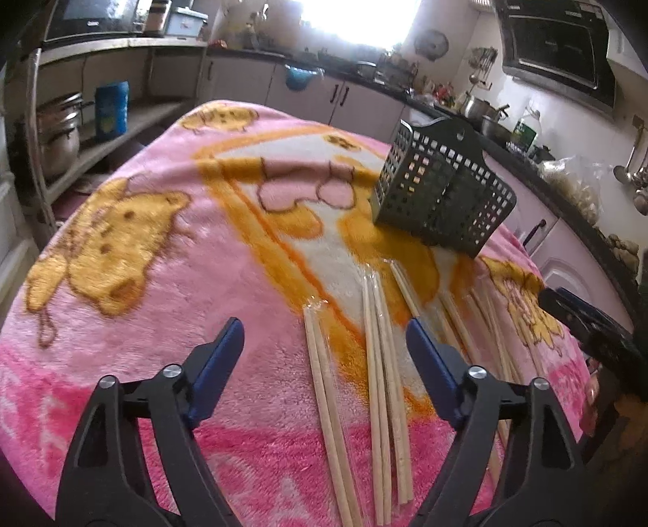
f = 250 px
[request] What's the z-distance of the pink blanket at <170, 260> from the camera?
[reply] 17.0 centimetres.
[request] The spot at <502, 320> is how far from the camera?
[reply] 24.3 centimetres.
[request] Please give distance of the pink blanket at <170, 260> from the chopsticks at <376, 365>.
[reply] 17.3 centimetres.
